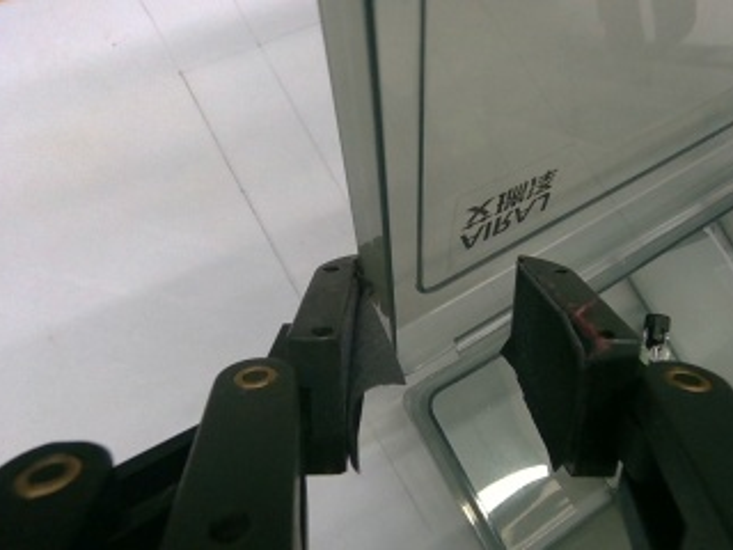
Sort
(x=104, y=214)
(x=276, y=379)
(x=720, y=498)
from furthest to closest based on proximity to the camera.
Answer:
(x=104, y=214) → (x=276, y=379) → (x=720, y=498)

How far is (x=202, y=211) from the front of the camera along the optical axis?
0.564 ft

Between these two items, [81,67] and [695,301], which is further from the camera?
[81,67]

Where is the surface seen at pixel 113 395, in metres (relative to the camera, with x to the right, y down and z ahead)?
(-0.077, 0.037, 0.156)

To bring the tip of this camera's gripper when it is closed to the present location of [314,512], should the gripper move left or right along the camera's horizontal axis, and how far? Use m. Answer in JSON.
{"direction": "left", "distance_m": 0.031}

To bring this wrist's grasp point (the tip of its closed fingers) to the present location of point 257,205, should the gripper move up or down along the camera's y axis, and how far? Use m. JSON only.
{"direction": "up", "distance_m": 0.032}

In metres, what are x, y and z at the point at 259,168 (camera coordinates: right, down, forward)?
(-0.037, -0.037, 0.177)

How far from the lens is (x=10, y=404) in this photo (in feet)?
0.502

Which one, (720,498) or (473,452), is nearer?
(720,498)

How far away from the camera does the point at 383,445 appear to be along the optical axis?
15.9cm

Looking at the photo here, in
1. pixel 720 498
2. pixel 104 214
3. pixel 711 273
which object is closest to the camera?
pixel 720 498

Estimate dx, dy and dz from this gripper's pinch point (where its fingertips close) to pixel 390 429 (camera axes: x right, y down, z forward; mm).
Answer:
(-8, 42, 48)

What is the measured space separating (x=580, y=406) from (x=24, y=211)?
176 millimetres

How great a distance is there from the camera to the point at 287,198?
0.577 feet

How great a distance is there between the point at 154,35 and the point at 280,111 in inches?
2.14

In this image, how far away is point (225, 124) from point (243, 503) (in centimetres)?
15.4

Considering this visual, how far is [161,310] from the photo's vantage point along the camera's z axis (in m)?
0.163

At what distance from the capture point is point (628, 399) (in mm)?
69

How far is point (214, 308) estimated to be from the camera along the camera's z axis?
0.541ft

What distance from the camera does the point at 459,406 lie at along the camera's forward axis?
16.3 centimetres

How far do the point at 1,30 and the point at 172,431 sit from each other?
0.502 feet

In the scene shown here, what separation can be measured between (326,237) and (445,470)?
0.282 ft

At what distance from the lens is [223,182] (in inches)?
6.89

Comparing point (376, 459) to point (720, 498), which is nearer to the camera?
point (720, 498)

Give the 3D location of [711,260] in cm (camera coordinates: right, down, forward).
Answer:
(10.2, -0.4, 14.0)

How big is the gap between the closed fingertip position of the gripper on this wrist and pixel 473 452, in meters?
0.071

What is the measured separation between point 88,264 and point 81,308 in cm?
1.4
